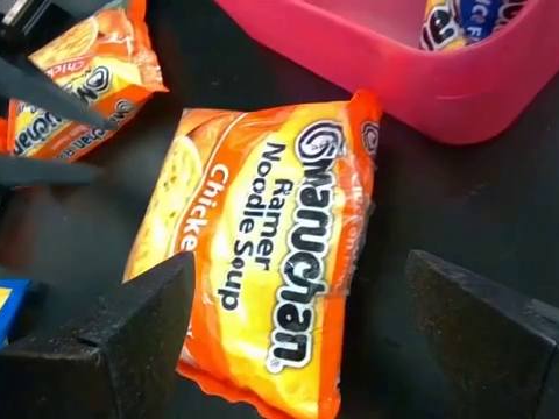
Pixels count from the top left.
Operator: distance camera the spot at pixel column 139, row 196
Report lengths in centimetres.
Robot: 24.0 cm, roughly.
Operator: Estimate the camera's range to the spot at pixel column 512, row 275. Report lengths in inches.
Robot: The spot at pixel column 512, row 275 sits about 5.2 in away.
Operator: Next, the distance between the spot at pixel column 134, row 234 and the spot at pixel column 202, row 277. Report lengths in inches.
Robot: 4.1 in
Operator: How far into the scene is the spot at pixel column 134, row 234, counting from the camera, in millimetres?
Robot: Depth: 229 mm.
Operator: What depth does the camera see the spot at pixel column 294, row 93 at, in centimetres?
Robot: It's roughly 20.9 cm from the lens.
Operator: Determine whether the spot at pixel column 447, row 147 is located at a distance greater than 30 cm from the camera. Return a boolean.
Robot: false
